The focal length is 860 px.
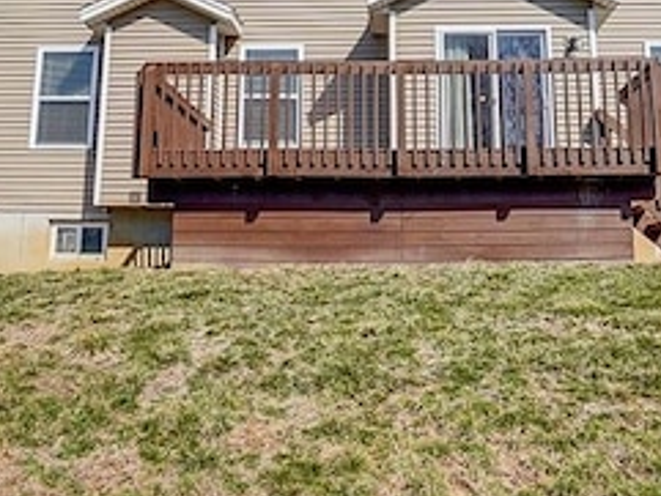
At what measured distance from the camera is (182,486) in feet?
15.8

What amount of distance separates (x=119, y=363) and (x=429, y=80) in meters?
5.62

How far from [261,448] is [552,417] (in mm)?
1698

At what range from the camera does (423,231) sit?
9.90 metres

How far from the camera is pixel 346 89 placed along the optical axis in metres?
11.0

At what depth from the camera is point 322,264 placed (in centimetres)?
988

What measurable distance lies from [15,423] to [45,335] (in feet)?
4.79

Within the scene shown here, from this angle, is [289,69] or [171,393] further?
[289,69]

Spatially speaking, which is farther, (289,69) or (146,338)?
(289,69)

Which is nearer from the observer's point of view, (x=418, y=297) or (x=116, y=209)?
(x=418, y=297)

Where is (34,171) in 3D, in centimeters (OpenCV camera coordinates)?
(-423, -114, 1261)

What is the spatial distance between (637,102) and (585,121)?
0.95 metres

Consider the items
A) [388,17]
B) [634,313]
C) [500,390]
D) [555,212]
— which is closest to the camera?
[500,390]

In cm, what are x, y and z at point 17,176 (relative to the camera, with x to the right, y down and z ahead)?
(-447, -107, 1264)

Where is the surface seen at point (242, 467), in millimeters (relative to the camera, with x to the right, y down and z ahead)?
(-471, 1179, 4957)

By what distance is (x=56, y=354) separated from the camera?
6.66m

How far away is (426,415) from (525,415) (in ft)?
1.92

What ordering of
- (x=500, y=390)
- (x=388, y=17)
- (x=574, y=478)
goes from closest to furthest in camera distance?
(x=574, y=478)
(x=500, y=390)
(x=388, y=17)

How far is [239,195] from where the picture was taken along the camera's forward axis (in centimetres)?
1021

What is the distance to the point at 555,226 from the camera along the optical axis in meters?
9.76

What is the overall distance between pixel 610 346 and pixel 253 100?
6.89 metres

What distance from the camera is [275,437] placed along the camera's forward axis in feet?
17.2

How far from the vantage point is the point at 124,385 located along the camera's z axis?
606cm
